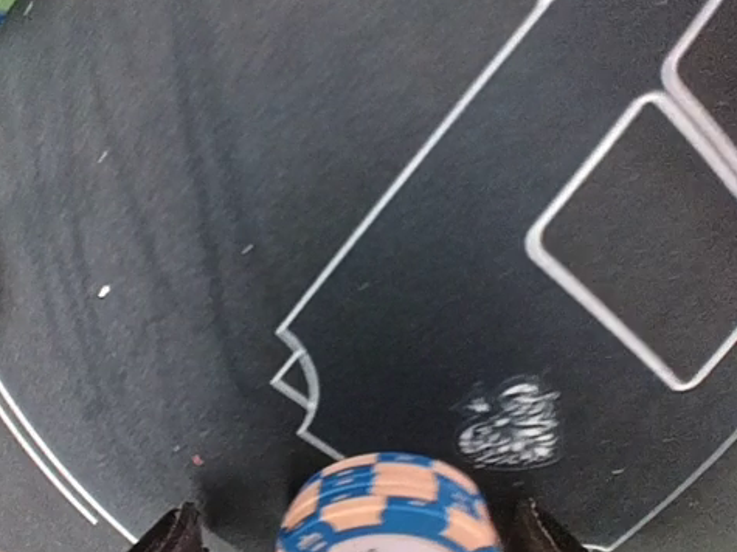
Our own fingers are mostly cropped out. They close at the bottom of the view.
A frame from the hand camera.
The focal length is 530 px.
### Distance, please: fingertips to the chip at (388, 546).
1.9 cm

